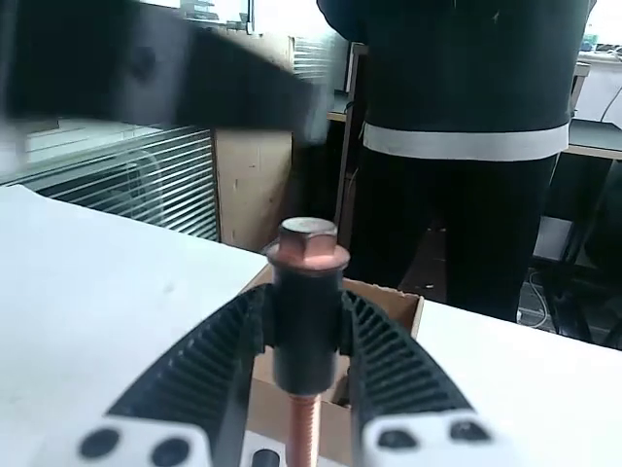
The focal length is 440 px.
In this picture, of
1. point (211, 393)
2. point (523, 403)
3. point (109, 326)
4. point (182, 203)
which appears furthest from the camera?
point (182, 203)

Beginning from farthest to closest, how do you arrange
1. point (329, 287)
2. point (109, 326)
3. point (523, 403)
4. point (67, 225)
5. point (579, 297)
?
point (579, 297) → point (67, 225) → point (109, 326) → point (523, 403) → point (329, 287)

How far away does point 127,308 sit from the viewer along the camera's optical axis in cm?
43.0

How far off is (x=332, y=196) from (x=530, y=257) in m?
1.037

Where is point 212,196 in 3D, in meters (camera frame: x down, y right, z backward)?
(-0.101, -0.291, -1.181)

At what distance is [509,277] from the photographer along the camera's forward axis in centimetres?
90.4

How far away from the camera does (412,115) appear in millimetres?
806

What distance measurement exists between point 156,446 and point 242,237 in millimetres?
1251

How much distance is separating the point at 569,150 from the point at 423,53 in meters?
0.736

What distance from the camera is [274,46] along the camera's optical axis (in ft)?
4.091

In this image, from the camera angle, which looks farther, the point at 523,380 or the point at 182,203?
the point at 182,203

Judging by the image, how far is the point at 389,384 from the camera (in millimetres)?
92

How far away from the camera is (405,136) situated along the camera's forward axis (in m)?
0.829

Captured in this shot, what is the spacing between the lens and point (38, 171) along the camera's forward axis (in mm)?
821

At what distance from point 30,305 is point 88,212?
243mm

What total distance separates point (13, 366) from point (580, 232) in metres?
1.731

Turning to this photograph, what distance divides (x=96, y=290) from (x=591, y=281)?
5.817ft

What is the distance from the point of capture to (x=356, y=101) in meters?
1.050

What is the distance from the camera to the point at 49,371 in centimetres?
34.9

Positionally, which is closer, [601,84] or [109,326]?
[109,326]

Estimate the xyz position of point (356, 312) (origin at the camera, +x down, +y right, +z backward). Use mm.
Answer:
(23, 10, -125)

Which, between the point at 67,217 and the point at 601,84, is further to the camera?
the point at 601,84

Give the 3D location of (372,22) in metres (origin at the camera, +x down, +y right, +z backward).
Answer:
(-0.372, 0.093, -0.777)
